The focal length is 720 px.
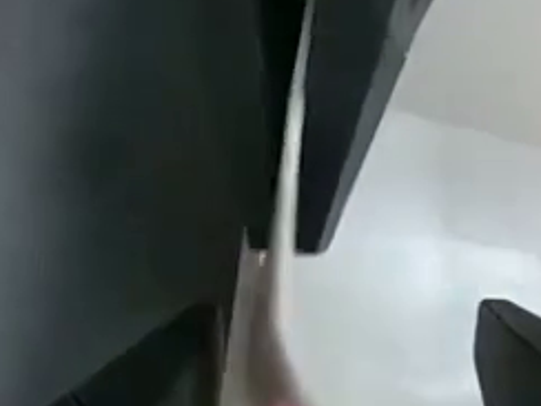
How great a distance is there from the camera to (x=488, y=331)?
0.101 metres

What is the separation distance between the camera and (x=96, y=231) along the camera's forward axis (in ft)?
1.315

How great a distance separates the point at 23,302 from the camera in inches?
15.08

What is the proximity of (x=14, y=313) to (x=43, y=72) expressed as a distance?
135 mm

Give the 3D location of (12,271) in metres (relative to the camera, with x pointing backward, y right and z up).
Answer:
(-0.384, -0.136, -0.036)

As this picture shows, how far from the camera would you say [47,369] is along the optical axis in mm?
382

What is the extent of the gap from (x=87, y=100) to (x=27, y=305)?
11.9cm

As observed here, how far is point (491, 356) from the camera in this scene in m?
0.099

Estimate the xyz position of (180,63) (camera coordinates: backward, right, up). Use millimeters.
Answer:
(-435, -53, 83)

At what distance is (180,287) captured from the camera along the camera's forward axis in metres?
0.408

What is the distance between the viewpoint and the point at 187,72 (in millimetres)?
435

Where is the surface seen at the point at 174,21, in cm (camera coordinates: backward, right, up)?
(-44.0, -5.7, 10.9)

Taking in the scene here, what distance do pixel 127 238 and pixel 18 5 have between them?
0.479 feet

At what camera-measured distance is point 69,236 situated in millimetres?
396

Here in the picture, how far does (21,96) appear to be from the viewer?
0.405 meters
